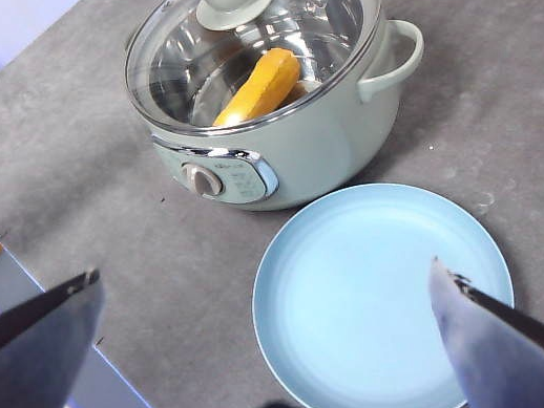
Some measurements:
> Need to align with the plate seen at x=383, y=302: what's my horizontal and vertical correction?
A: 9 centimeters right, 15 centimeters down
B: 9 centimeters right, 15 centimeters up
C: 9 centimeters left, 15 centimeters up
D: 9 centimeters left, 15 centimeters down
A
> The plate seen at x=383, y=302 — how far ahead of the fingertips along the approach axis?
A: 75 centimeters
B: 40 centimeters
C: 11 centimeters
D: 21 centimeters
D
